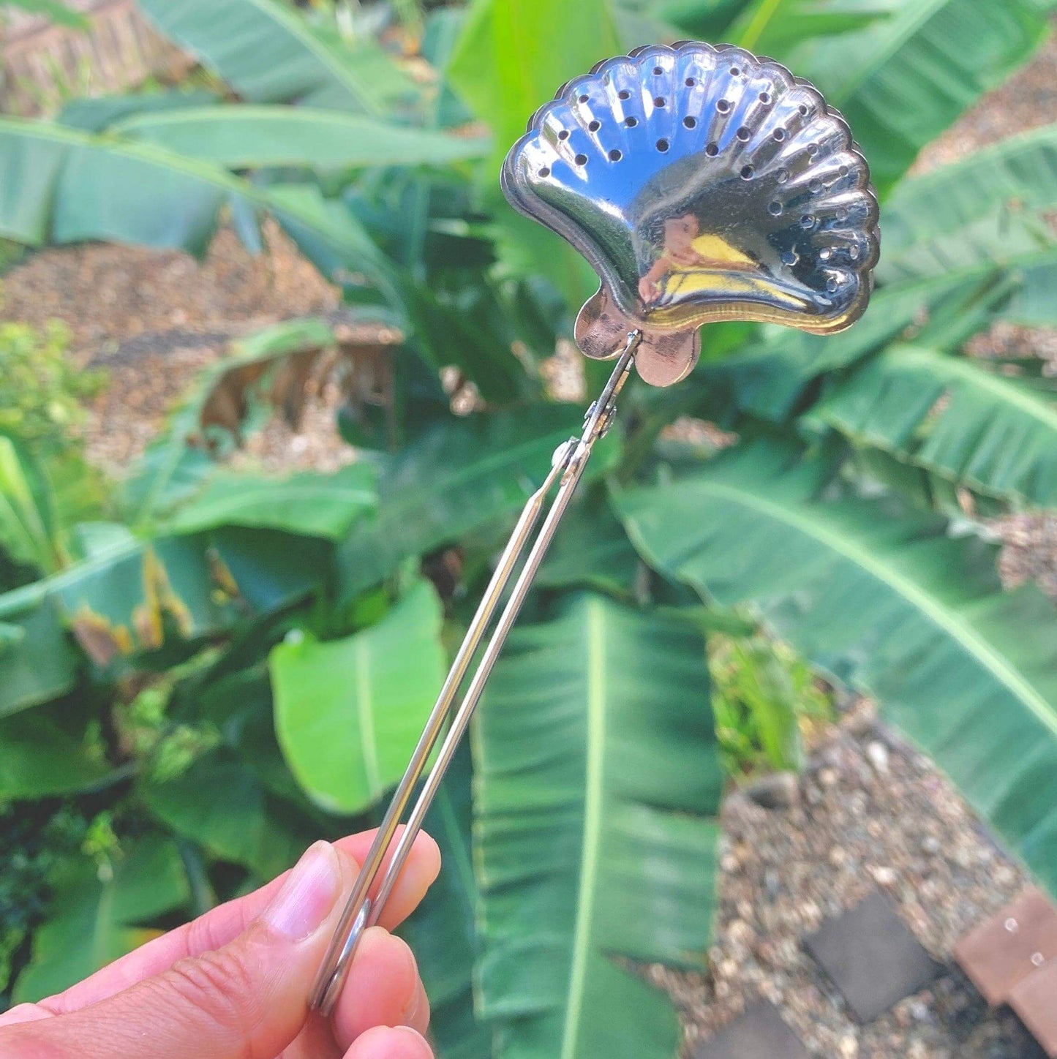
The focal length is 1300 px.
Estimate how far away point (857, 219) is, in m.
0.17
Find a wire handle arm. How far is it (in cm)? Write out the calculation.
Position in the image: (454, 680)
Opposite edges: (317, 1003), (635, 330)
Apparent size = √((635 - 317)² + (1003 - 330)²) = 744 px
Real size ≈ 10.6 cm
Distance from the camera = focal length × real size / apparent size = 1300 × 10.6 / 744 = 18.5 cm
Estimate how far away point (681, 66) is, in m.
0.18
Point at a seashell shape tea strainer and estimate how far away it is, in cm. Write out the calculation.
Position in the image: (668, 265)
Opposite edges: (320, 1006), (765, 65)
Apparent size = √((765 - 320)² + (1006 - 65)²) = 1041 px
Real size ≈ 14.1 cm
Distance from the camera = focal length × real size / apparent size = 1300 × 14.1 / 1041 = 17.6 cm
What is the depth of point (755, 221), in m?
0.17
